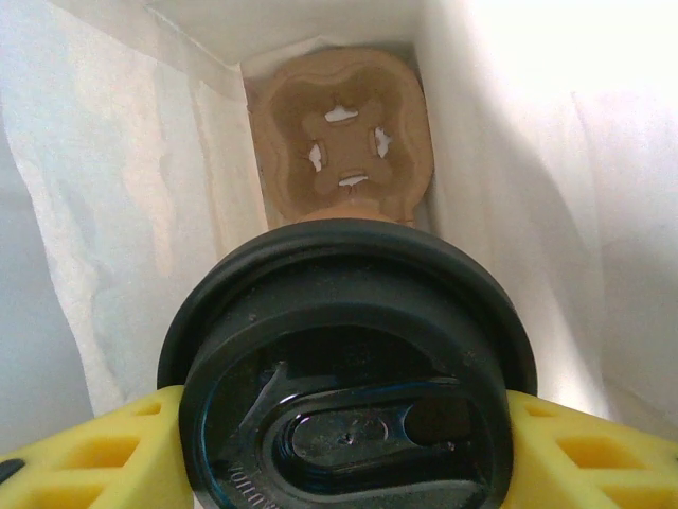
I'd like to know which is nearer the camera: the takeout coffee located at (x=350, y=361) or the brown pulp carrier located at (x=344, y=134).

takeout coffee

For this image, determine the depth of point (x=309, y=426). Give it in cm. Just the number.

8.3

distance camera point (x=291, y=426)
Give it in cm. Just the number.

8.3

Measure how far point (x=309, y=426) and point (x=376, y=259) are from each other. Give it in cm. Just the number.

3.6

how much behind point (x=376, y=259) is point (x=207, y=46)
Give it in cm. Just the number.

12.0

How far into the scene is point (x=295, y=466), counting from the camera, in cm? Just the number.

8.7

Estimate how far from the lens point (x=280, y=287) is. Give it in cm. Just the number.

7.9

